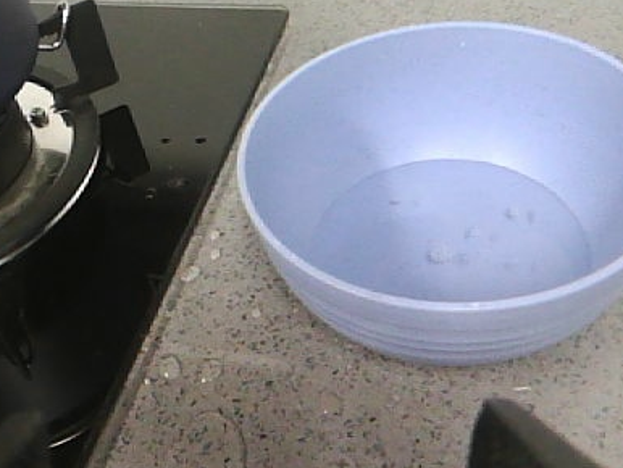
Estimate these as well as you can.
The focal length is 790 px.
- farther from lens, the surface at (451, 200) or the surface at (578, 310): surface at (451, 200)
- measured depth of the surface at (451, 44) (m): 0.320
- the surface at (42, 26) camera distance (m): 0.380
- the surface at (596, 391) observed depth (m): 0.284
- camera range to the surface at (312, 252) (m): 0.323
- the surface at (460, 157) camera range (m): 0.343
